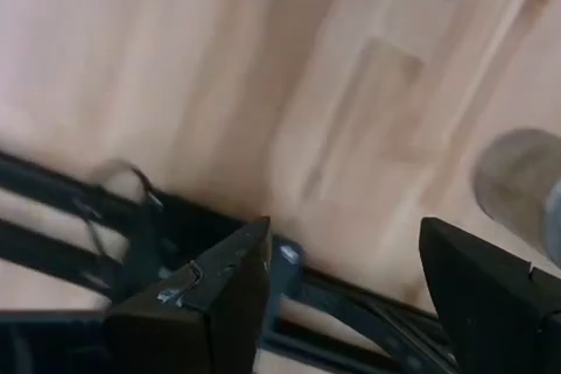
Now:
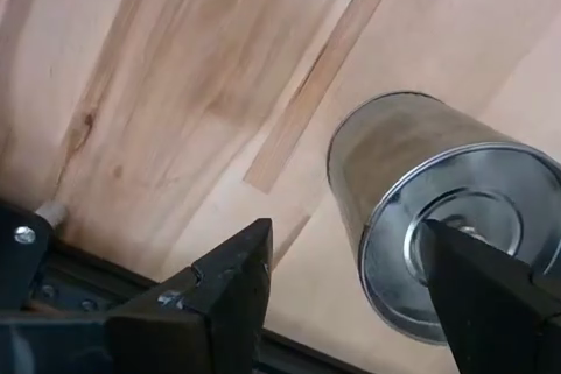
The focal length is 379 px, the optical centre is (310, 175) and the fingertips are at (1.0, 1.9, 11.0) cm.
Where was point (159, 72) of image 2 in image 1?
[363, 139]
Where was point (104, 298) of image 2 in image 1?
[337, 298]
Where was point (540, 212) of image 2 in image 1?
out of view
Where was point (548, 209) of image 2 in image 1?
out of view
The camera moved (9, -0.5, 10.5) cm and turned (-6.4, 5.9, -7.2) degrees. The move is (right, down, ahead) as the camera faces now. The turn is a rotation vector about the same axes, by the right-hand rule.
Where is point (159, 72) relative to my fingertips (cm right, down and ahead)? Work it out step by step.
Same point in image 1: (363, 139)
Lens distortion: small
Corrected for the turn = (363, 139) rotated by (6.4, -5.9, 7.2) degrees = (331, 101)
Disparity in x = 331 − 159 = 172 px
Pixels from centre = 331 − 310 = 21 px
Depth = (focal length × move right − pixels from centre × move ahead) ÷ disparity = (379 × 9 − 21 × 10.5) ÷ 172 = (3411 − 220.5) ÷ 172 = 3190.5 ÷ 172 = 18.5 cm
Right of the camera = (x − centre x) × depth ÷ focal length = (159 − 310) × 18.5 ÷ 379 = -7.4 cm
Down from the camera = (y − centre y) × depth ÷ focal length = (72 − 175) × 18.5 ÷ 379 = -5.0 cm
Offset = (right, down, depth) − fingertips = (-7.4, -5.0, 18.5) − (1.0, 1.9, 11.0) = (-8.4, -6.9, 7.5) cm
Between the fingers? no
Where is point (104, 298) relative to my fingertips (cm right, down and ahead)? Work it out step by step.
Same point in image 1: (337, 298)
Lens distortion: small
Corrected for the turn = (337, 298) rotated by (6.4, -5.9, 7.2) degrees = (285, 253)
Disparity in x = 285 − 104 = 181 px
Pixels from centre = 285 − 310 = -25 px
Depth = (focal length × move right − pixels from centre × move ahead) ÷ disparity = (379 × 9 − (-25) × 10.5) ÷ 181 = (3411 − (-262.5)) ÷ 181 = 3673.5 ÷ 181 = 20.3 cm
Right of the camera ≈ -11.2 cm
Down from the camera ≈ 6.7 cm
Offset = (right, down, depth) − fingertips = (-11.2, 6.7, 20.3) − (1.0, 1.9, 11.0) = (-12.2, 4.8, 9.3) cm
Between the fingers? no
